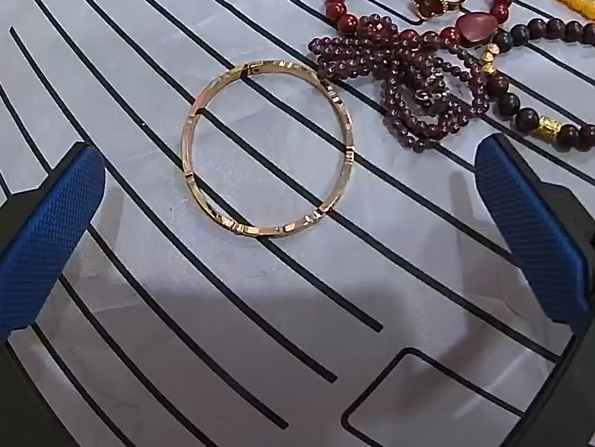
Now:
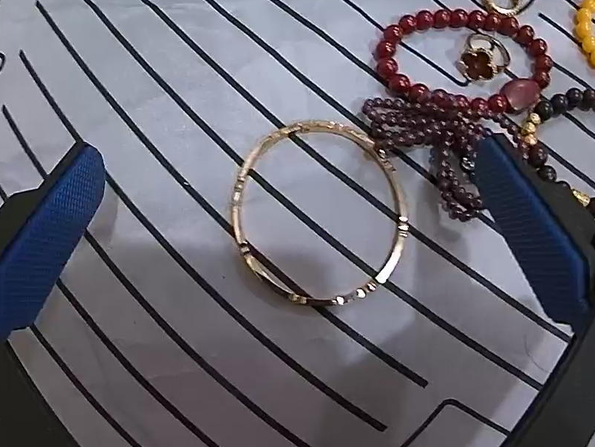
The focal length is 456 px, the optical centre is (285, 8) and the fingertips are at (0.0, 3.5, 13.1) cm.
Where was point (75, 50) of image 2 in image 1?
[58, 22]
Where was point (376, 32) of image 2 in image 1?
out of view
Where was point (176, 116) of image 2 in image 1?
[139, 67]
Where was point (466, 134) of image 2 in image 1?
[416, 64]
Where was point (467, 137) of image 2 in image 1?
[417, 67]
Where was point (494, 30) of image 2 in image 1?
out of view
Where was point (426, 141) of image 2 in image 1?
[374, 74]
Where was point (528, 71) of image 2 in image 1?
[485, 7]
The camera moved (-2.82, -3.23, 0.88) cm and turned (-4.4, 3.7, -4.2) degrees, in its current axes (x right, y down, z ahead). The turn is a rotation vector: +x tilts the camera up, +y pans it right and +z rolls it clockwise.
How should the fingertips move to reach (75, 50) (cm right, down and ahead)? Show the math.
Same point in image 1: (58, 22)
Lens distortion: noticeable, but triangulation still works here
With the camera's turn undone = (58, 22) rotated by (4.4, -3.7, 4.2) degrees = (20, -32)
Parallax in y = -32 − 50 = -82 px
Pixels from centre = -32 − 8 = -40 px
Depth = (focal length × move down − pixels from centre × move ahead) ÷ parallax = (456 × (-3.23) − (-40) × 0.88) ÷ (-82) = (-1472.88 − (-35.2)) ÷ (-82) = -1437.68 ÷ (-82) = 17.5 cm
Right of the camera ≈ -8.8 cm
Down from the camera ≈ 1.8 cm
From the fingertips = (right, down, depth) − fingertips = (-8.8, 1.8, 17.5) − (0.0, 3.5, 13.1) = (-8.8, -1.7, 4.4) cm
Between the fingers? no
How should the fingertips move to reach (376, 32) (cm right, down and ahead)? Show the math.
Same point in image 1: out of view, so can't triangulate
Depth by eye ≈ 17.3 cm
Right of the camera = (x − centre x) × depth ÷ focal length = (376 − 285) × 17.3 ÷ 456 = 3.5 cm
Down from the camera = (y − centre y) × depth ÷ focal length = (32 − 8) × 17.3 ÷ 456 = 0.9 cm
From the fingertips = (right, down, depth) − fingertips = (3.5, 0.9, 17.3) − (0.0, 3.5, 13.1) = (3.5, -2.6, 4.2) cm
Between the fingers? no
